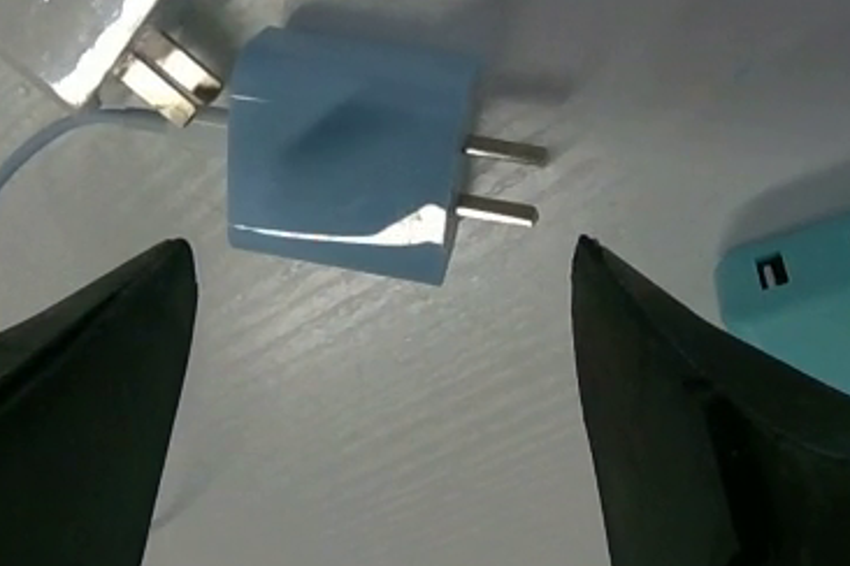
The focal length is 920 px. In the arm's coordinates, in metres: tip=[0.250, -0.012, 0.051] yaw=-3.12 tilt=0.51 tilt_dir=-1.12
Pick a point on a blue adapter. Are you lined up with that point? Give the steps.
Blue adapter: pixel (349, 131)
Where the gripper would land: (405, 212)
Gap right in the image ~ -0.010 m
Gap up in the image ~ 0.015 m
Image right, in the arm's axes = (cos(yaw), sin(yaw)) = (cos(-3.12), sin(-3.12)) = (-1.000, -0.022)
Image up, in the arm's axes = (-sin(yaw), cos(yaw)) = (0.022, -1.000)
Move = gap right * image right + gap up * image up = -0.010 * (-1.000, -0.022) + 0.015 * (0.022, -1.000) = (0.010, -0.015) m
New position = tip + move = (0.250, -0.012) + (0.010, -0.015) = (0.260, -0.027) m
Distance to move = sqrt(0.010**2 + (-0.015)**2) = 0.018 m
Lined up (within 0.02 m)? 0.018 < 0.02, so yes
